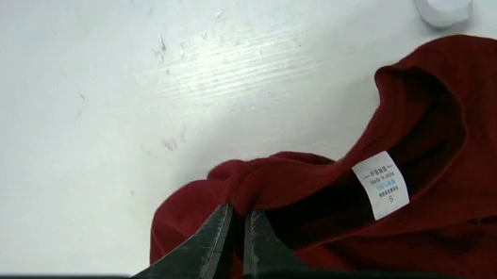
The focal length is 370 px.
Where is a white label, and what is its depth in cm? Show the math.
Pixel: (378, 174)
Opposite edges: (369, 158), (395, 210)
Apparent size = √((395 - 369)² + (210 - 158)²) = 58 px
Actual size ≈ 3.2 cm
Depth = focal length × actual size / apparent size = 370 × 3.2 / 58 = 20.4 cm
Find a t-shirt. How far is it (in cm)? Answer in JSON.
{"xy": [464, 121], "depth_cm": 23.9}
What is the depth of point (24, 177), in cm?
38.0
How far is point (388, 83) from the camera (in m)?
0.253
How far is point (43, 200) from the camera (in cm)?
37.9
